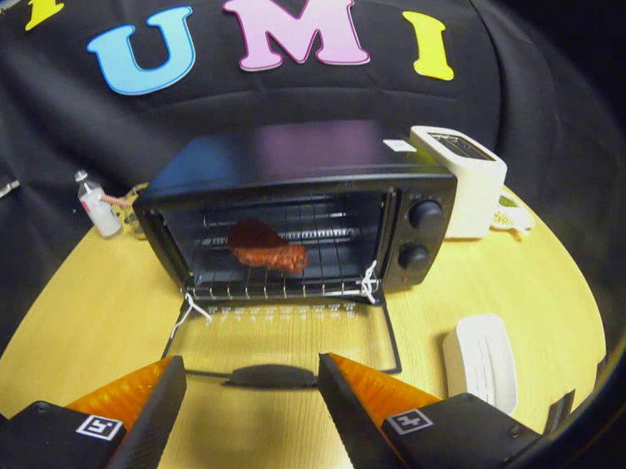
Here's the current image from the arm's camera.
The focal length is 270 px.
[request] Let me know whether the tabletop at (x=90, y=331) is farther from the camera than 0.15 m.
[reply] Yes.
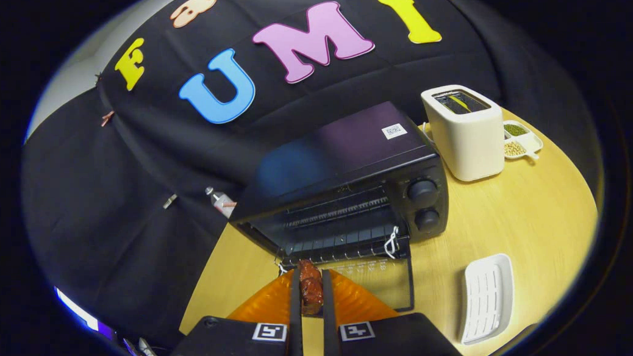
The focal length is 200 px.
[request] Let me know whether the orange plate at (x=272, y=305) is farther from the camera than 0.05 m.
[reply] Yes.
